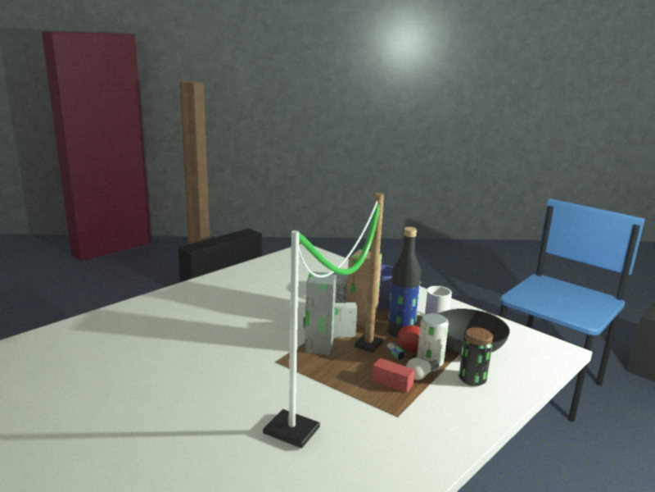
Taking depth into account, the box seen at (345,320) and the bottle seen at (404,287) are 0.18 meters apart.
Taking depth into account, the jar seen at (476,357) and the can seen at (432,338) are 0.11 meters apart.
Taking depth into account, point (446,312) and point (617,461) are 1.29 meters apart.
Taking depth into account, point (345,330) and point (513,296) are 1.35 meters apart.
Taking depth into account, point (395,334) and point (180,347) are 0.57 meters apart.
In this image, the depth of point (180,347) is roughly 1.47 meters.
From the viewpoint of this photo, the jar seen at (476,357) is 1.32 meters away.
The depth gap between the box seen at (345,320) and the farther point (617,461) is 0.76 meters.
